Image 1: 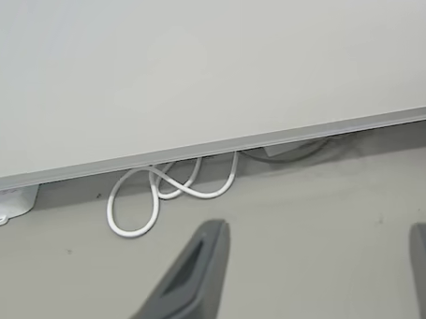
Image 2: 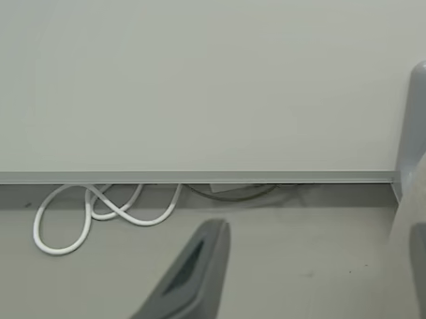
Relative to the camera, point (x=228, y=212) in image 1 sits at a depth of 64.7 cm.
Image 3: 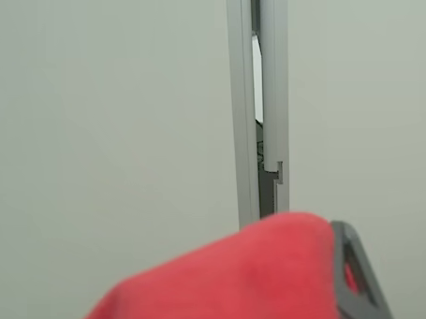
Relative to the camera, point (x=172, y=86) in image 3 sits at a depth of 62.3 cm.
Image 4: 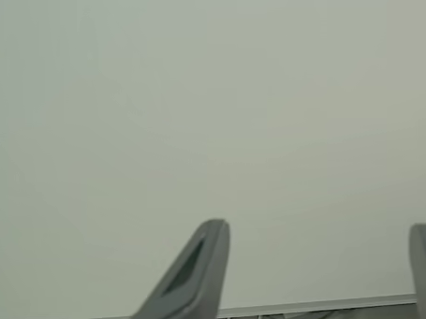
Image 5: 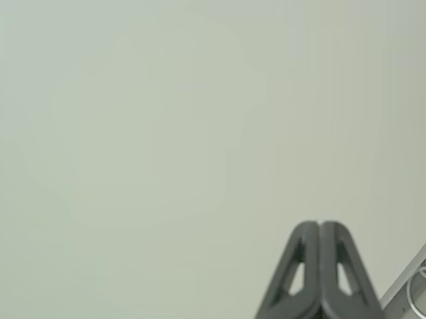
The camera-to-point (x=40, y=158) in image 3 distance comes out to 61.8 cm.
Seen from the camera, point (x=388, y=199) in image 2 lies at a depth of 68.7 cm.
